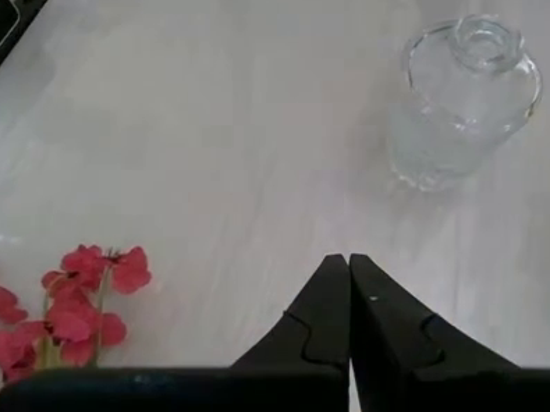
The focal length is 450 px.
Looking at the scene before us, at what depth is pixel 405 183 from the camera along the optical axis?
0.273 m

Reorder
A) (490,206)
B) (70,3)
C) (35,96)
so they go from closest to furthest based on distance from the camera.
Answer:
(490,206) → (35,96) → (70,3)

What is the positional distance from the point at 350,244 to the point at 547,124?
16.6cm

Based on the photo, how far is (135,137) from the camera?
289 mm

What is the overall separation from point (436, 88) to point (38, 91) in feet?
0.832

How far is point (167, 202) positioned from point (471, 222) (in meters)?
0.181

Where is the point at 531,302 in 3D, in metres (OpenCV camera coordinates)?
(0.142, 0.054, 0.239)

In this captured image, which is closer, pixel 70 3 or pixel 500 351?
pixel 500 351

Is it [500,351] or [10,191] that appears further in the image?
[10,191]

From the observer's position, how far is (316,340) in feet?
0.210

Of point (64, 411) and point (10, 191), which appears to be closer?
point (64, 411)

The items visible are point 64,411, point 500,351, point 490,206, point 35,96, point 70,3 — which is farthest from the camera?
point 70,3

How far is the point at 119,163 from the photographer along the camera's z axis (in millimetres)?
280

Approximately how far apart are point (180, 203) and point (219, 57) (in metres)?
0.116

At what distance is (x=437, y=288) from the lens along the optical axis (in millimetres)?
244

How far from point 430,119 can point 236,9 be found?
0.649ft

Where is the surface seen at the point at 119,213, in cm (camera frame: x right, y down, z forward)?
(-9.0, 0.4, 26.6)

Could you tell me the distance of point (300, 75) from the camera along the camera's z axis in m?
0.311

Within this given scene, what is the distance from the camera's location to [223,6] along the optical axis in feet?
1.120

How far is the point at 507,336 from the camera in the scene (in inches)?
9.12

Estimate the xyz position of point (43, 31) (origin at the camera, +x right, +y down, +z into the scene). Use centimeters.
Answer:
(-16.5, -12.5, 32.9)

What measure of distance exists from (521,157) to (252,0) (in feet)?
0.743

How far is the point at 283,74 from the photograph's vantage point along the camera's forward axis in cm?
31.2
